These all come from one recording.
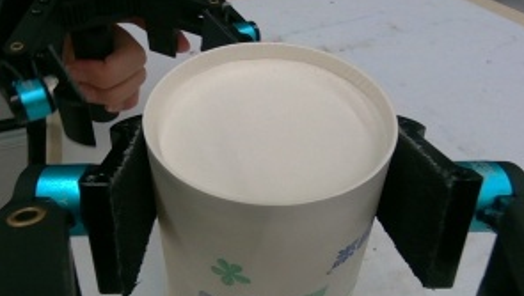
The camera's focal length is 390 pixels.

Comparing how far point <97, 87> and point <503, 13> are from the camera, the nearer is point <97, 87>.
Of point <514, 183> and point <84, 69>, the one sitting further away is point <84, 69>.
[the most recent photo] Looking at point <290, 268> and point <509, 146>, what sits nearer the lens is point <290, 268>.
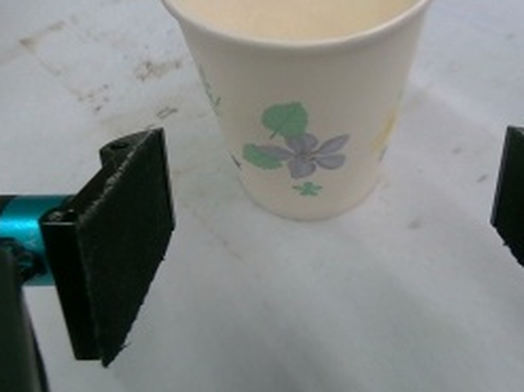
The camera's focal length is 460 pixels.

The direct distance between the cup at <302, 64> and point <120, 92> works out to 132 millimeters.
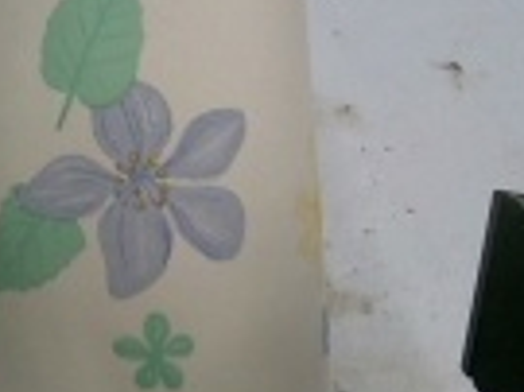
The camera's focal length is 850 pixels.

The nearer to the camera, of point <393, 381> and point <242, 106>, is point <242, 106>.
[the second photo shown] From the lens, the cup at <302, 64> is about 98 millimeters away.
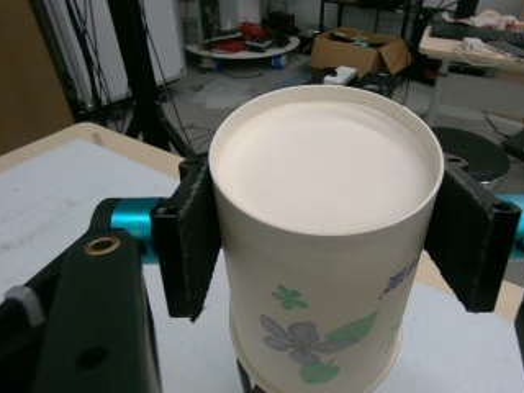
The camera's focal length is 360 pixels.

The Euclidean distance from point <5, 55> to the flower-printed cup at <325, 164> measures 2063 millimeters.
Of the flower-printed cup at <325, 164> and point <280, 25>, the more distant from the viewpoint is point <280, 25>.
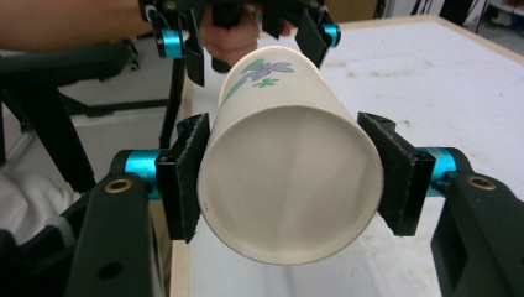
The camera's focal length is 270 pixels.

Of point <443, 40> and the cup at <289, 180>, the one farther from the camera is point <443, 40>.
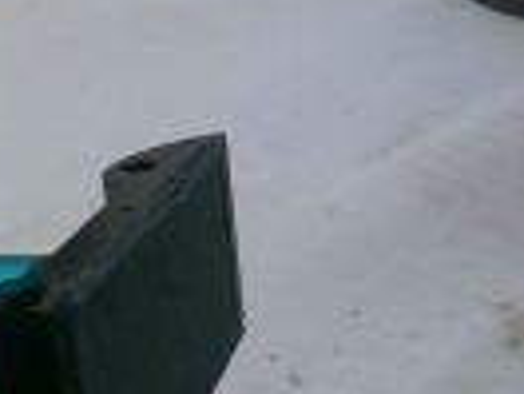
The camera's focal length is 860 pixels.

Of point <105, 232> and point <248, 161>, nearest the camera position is point <105, 232>.
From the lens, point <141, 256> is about 85 millimeters away.
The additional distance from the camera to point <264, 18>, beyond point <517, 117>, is 76 millimeters.
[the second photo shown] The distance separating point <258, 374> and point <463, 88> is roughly 140 millimeters.
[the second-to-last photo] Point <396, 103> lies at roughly 353 millimeters from the camera.
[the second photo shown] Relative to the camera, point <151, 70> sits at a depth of 214 millimeters.
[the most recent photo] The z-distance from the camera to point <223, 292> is 105 millimeters.
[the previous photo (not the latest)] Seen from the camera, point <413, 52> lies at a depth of 461 millimeters.
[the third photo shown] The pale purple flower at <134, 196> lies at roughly 92 millimeters from the camera.
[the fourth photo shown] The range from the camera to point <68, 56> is 1879 millimeters.
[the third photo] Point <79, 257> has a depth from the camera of 91 millimeters.
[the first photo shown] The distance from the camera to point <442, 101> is 354 millimeters.
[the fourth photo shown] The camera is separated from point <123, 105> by 2143 millimeters.
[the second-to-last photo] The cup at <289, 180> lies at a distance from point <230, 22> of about 212 millimeters.
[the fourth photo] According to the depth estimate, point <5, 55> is 1679 millimeters from the camera.
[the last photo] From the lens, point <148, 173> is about 100 millimeters away.
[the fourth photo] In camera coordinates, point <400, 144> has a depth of 94 millimeters.
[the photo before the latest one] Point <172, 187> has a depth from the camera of 78 millimeters.
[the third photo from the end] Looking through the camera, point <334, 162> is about 90 millimeters away.
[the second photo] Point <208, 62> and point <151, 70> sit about 113 millimeters from each other.
